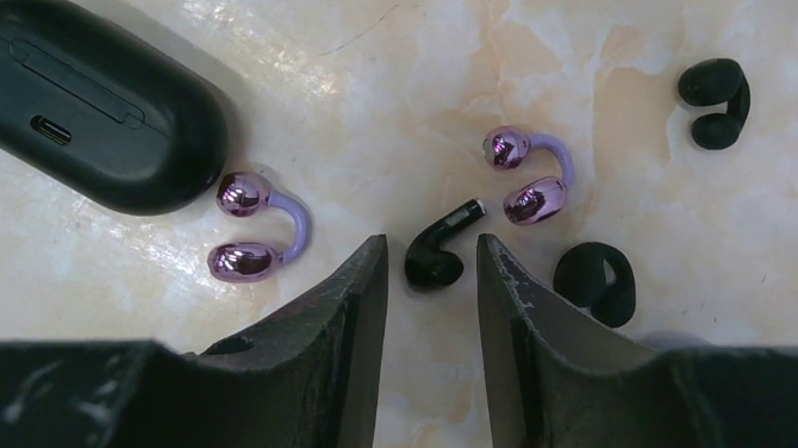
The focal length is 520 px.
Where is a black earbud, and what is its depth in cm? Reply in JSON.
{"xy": [714, 81], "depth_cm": 14.7}
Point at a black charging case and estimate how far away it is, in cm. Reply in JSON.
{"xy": [61, 87], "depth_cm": 11.9}
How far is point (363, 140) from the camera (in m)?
0.149
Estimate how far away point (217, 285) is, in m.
0.148
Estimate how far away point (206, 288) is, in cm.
14.8
